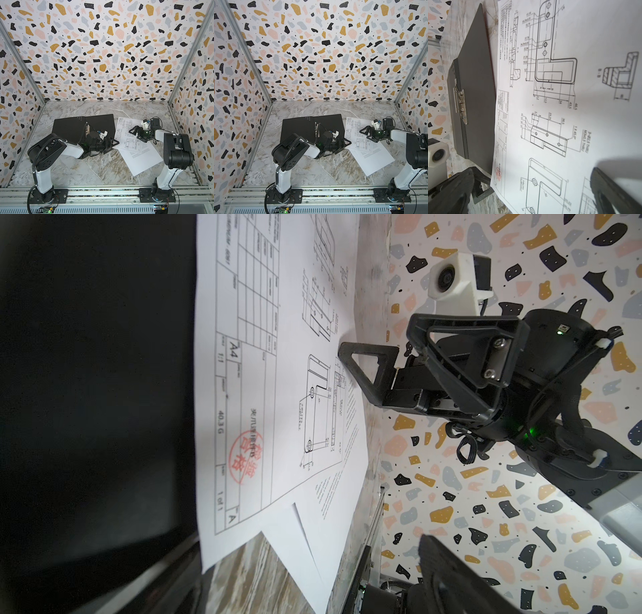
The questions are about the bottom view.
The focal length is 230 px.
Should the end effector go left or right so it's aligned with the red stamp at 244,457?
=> Left
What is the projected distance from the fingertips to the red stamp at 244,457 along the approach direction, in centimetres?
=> Around 3.5 centimetres
